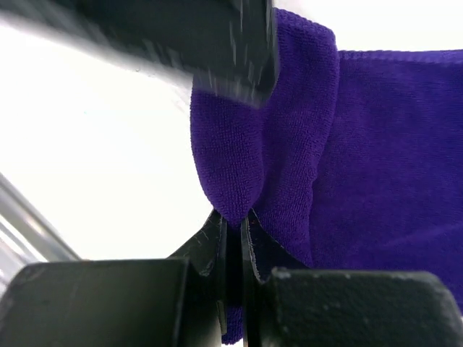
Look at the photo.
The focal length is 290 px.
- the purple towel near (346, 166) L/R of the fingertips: right
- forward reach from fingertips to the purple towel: 23 mm
